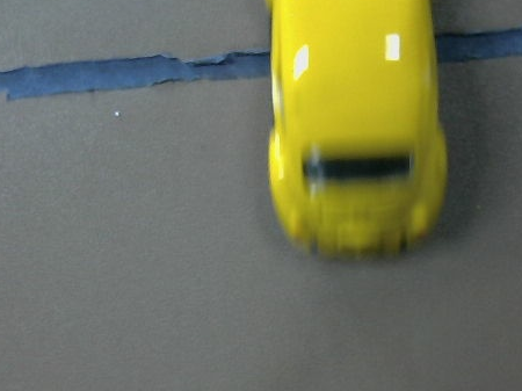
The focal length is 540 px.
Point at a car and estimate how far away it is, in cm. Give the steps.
Position in the image: (359, 163)
Opposite edges: (274, 121), (437, 116)
Size in pixels = sqrt((437 - 274)**2 + (121 - 116)**2) = 163 px
Actual size ~ 4.0 cm
Distance = focal length * actual size / size in pixels = 540 * 4.0 / 163 = 13.3 cm
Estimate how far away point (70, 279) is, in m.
0.16
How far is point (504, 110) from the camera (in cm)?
15.7
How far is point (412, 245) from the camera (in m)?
0.15
